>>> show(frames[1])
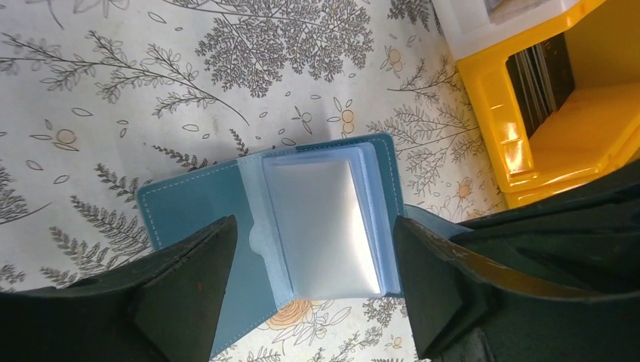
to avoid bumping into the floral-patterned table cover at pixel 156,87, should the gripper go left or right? right
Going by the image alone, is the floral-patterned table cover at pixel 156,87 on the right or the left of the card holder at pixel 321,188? left
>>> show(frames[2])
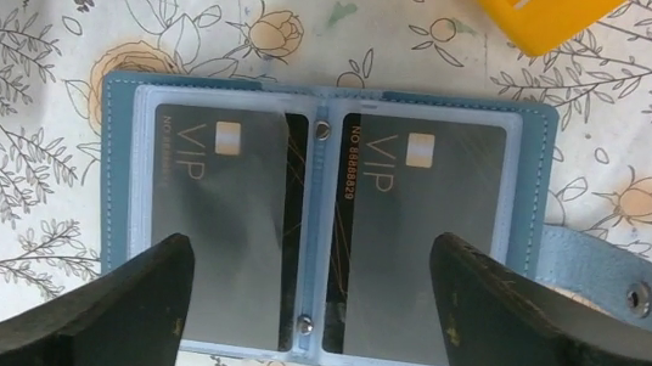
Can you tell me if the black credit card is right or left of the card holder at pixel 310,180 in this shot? right
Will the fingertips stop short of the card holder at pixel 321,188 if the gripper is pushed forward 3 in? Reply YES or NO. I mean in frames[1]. NO
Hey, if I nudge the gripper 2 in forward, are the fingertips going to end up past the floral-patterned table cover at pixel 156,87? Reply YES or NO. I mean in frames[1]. NO
